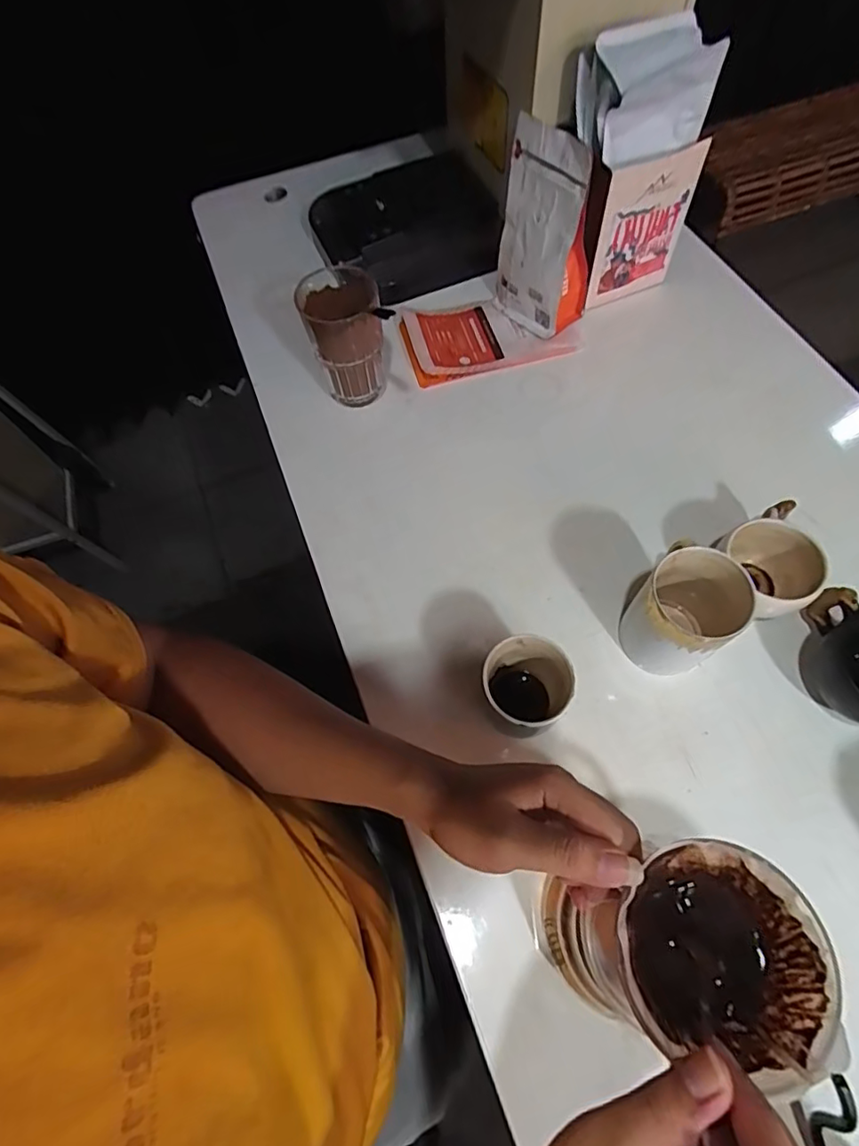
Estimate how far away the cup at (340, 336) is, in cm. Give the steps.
Edge pixels: (324, 266), (376, 399)
Physical span ≈ 14.7 cm
Apparent span = √((376 − 324)² + (399 − 266)²) = 143 px
Focal length ≈ 550 px
Distance from the camera = focal length × physical span ÷ apparent span = 550 × 14.7 ÷ 143 = 56.5 cm
